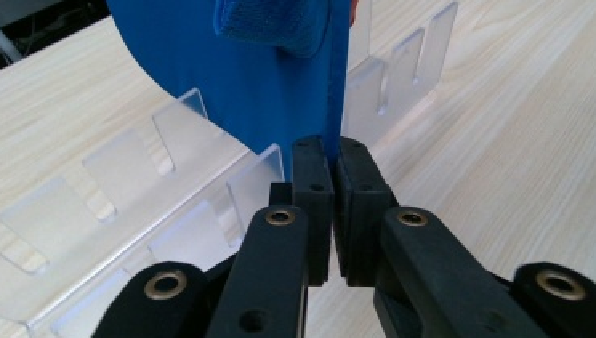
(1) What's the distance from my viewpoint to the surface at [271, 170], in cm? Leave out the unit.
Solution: 16.4
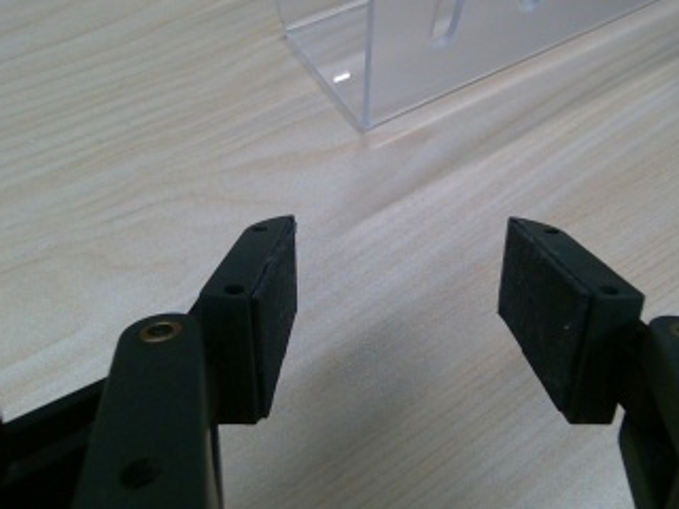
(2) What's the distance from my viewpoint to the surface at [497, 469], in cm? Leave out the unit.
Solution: 11.3
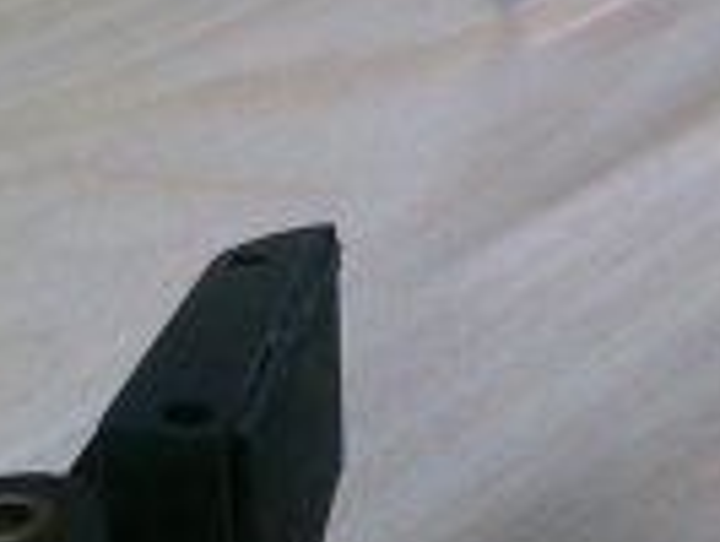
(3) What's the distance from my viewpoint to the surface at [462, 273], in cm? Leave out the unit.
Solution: 14.5
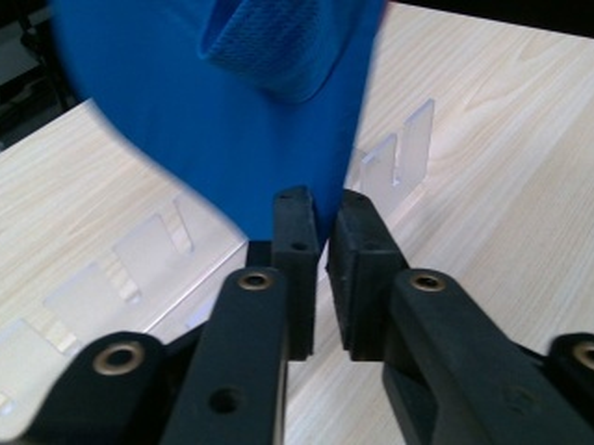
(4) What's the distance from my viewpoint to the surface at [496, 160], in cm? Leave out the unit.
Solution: 28.3
